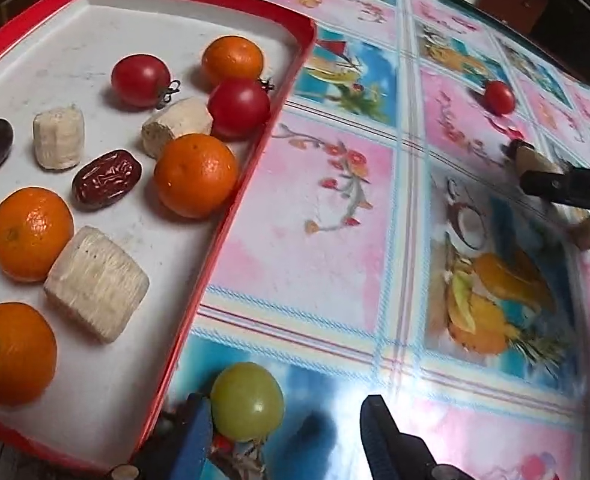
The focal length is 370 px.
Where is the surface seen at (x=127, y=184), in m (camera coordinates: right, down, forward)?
(-0.071, -0.026, 0.148)

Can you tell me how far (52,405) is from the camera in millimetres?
103

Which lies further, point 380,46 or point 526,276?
point 380,46

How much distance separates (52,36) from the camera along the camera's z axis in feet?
0.68

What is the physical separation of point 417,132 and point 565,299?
0.500 feet

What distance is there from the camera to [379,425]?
94 mm

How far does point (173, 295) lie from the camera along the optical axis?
13.9 cm

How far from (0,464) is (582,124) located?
0.66 m

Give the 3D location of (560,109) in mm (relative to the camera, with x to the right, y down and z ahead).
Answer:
(360, -199, 394)

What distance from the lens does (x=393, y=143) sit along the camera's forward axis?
0.23m

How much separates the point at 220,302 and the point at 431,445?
109 millimetres

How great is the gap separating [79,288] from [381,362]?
0.397 ft

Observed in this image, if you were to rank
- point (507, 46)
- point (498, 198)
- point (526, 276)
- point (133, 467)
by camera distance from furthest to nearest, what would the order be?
point (507, 46)
point (498, 198)
point (526, 276)
point (133, 467)

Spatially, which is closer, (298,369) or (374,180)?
(298,369)

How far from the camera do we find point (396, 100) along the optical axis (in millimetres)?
257

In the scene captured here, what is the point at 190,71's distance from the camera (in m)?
0.21

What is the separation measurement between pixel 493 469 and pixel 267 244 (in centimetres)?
15.2

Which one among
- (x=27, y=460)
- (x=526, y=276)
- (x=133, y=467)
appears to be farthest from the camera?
(x=526, y=276)

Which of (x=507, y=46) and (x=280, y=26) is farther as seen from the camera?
(x=507, y=46)

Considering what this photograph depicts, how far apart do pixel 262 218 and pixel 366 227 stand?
5.2 cm

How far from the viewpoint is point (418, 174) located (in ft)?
0.71

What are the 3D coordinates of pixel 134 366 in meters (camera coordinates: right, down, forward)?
(-0.059, 0.044, 0.120)

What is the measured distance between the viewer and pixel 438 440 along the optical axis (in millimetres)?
135
